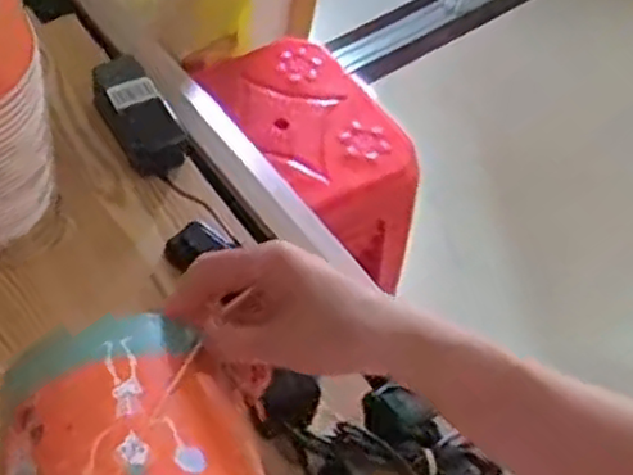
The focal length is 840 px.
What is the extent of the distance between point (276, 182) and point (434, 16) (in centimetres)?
152.7

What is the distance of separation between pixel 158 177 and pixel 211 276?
395mm

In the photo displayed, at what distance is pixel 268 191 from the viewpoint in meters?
0.88

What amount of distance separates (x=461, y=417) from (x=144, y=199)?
0.44 metres

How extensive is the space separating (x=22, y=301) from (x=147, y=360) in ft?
1.18

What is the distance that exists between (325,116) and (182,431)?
0.81m

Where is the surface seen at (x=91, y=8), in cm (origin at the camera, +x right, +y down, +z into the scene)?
(-26.9, -27.7, 97.1)

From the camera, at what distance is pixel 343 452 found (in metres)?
0.70

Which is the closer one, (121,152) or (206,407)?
(206,407)

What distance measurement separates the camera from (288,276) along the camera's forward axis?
17.89 inches

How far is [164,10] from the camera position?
1273 mm

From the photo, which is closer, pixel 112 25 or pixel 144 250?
pixel 144 250

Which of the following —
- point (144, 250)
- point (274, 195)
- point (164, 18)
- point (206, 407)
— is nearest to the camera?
point (206, 407)

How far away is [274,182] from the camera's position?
2.902ft

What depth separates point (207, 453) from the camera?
41.0cm

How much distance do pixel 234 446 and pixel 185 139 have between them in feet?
1.60

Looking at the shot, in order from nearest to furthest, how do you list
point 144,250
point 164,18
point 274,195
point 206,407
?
point 206,407 → point 144,250 → point 274,195 → point 164,18

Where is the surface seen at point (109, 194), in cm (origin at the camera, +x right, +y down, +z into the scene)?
(-20.5, -4.2, 81.8)

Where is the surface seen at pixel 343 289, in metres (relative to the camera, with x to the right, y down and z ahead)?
(0.011, 0.025, 0.453)

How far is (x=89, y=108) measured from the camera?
2.795ft

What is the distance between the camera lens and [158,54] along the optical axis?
92.4 cm

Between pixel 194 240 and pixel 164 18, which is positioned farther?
pixel 164 18

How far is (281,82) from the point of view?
1.17 metres
